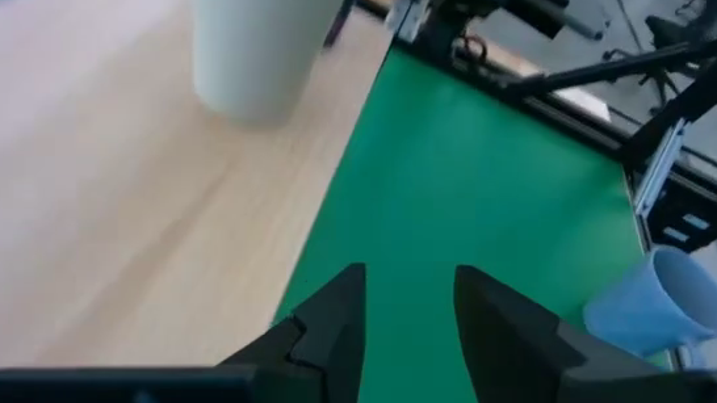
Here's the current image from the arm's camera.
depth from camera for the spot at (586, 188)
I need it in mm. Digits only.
629
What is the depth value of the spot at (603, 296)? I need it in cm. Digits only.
43.0
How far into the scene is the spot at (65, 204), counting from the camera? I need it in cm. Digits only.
19.2
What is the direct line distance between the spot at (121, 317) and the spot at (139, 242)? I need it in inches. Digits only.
1.3
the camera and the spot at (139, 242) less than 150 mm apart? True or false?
False
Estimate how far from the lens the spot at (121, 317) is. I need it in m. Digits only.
0.178
